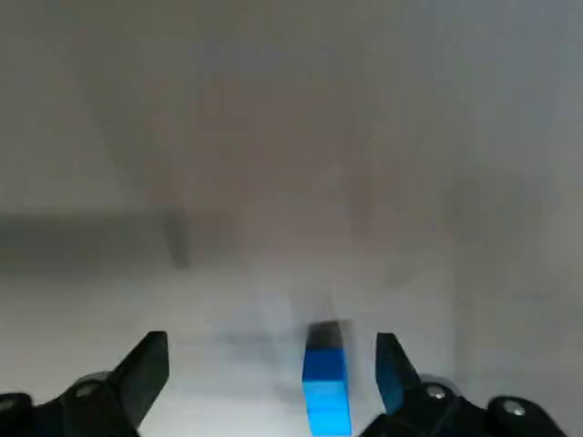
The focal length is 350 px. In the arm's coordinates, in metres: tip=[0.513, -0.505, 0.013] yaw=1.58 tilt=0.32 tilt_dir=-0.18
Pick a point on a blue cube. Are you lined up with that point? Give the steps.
Blue cube: at (324, 389)
Where the gripper would land: (277, 320)
Offset right in the picture ≈ 0.023 m
Offset up in the picture ≈ -0.022 m
Picture right, in the arm's axes = (cos(yaw), sin(yaw)) = (cos(1.58), sin(1.58)) = (-0.009, 1.000)
Picture up, in the arm's axes = (-sin(yaw), cos(yaw)) = (-1.000, -0.009)
Move = offset right * picture right + offset up * picture up = 0.023 * (-0.009, 1.000) + (-0.022) * (-1.000, -0.009) = (0.022, 0.023) m
Goal = tip + move = (0.513, -0.505) + (0.022, 0.023) = (0.535, -0.482) m
Length of the move = sqrt(0.022^2 + 0.023^2) = 0.032 m
Lined up (within 0.02 m)? 0.032 >= 0.02, so no
